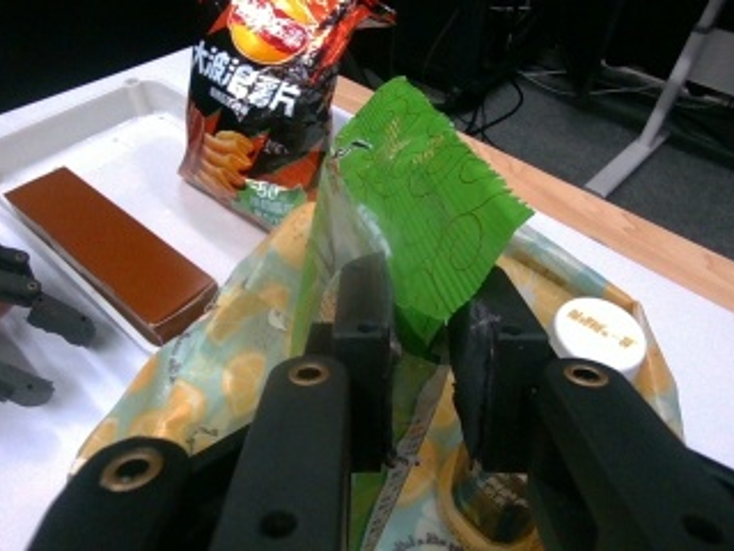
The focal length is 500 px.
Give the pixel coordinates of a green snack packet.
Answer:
[416, 196]

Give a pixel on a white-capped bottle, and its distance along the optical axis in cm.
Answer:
(602, 334), 15.6 cm

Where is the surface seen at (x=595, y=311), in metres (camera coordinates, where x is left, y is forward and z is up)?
(-0.075, 0.162, -0.012)

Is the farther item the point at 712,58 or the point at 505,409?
the point at 712,58

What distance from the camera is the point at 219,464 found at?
0.216 feet

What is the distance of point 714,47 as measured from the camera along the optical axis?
1353mm

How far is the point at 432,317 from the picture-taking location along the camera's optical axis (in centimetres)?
8.8

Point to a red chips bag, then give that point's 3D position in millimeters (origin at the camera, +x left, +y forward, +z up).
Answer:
(262,92), at (72, 345, 126)

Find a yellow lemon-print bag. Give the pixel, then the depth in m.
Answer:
(216, 354), 0.221 m

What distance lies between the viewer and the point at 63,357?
1.111ft

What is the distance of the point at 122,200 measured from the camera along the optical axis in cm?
44.3

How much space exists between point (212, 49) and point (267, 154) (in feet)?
0.290

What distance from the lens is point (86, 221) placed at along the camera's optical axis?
344 mm

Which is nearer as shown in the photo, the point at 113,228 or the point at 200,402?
the point at 200,402

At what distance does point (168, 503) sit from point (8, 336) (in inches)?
14.78

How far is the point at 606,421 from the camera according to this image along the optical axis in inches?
2.38

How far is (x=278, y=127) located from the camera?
0.343 m

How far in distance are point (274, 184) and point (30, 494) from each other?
0.241 metres

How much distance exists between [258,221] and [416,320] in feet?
1.047

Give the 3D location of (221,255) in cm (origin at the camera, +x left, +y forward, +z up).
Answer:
(11.7, 40.2, 1.6)

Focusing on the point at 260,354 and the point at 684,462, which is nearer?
the point at 684,462
